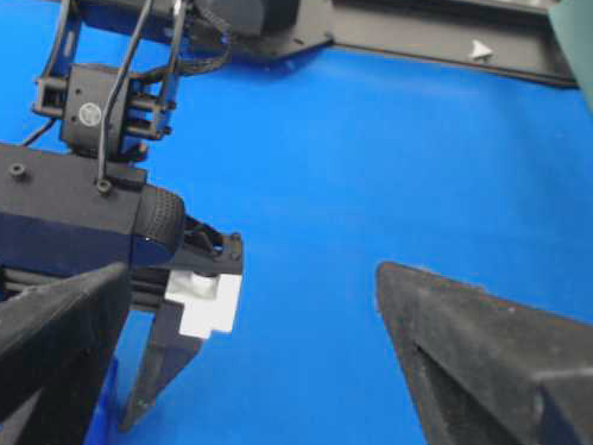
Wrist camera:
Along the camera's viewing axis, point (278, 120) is 65.1 cm out.
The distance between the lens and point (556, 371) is 9.0 cm.
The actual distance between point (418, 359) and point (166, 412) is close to 31.1 cm.
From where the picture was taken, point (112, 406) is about 40.4 cm away.
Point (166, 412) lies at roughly 42.0 cm from the camera.
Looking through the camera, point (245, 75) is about 69.1 cm away.
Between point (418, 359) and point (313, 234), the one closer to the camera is point (418, 359).
